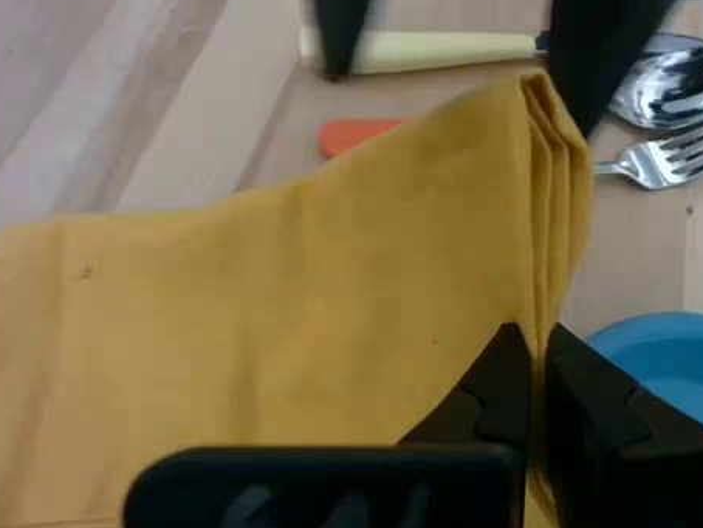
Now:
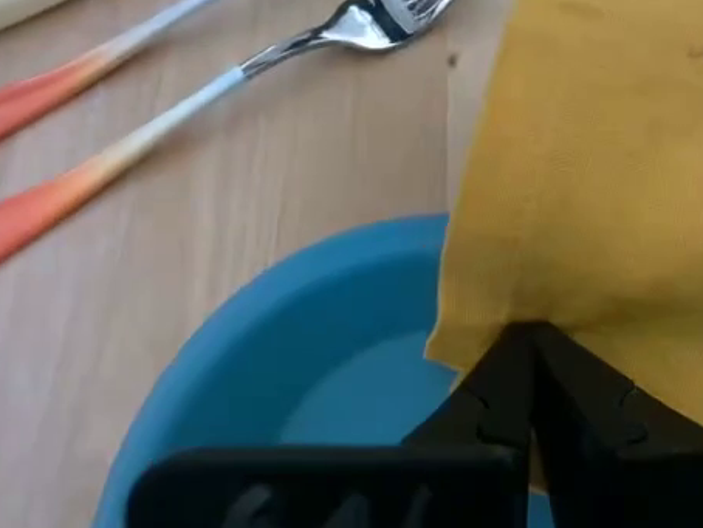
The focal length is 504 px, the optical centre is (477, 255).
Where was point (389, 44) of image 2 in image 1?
[655, 186]
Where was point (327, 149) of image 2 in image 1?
[613, 240]
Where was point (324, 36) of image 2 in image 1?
[618, 169]
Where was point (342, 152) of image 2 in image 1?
[622, 245]
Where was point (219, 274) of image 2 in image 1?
hidden
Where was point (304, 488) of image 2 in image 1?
on the gripper
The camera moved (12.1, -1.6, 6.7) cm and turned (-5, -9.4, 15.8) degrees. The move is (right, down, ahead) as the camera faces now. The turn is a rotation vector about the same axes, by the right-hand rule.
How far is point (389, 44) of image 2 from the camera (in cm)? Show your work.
Match in image 1: (655, 186)
Lens distortion: small
With the camera's turn undone = (655, 186) rotated by (5, 9.4, -15.8) degrees = (723, 72)
Shift in x = 723 - 389 = 334 px
Pixels from centre = 723 - 477 = 246 px
Depth = (focal length · move right - pixels from centre · move ahead) / shift = (504 · 12.1 - 246 · 6.7) / 334 = (6098.4 - 1648.2) / 334 = 4450.2 / 334 = 13.3 cm
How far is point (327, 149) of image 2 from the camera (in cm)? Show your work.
Match in image 1: (613, 240)
Lens distortion: small
With the camera's turn undone = (613, 240) rotated by (5, 9.4, -15.8) degrees = (691, 143)
Shift in x = 691 - 327 = 364 px
Pixels from centre = 691 - 477 = 214 px
Depth = (focal length · move right - pixels from centre · move ahead) / shift = (504 · 12.1 - 214 · 6.7) / 364 = (6098.4 - 1433.8) / 364 = 4664.6 / 364 = 12.8 cm
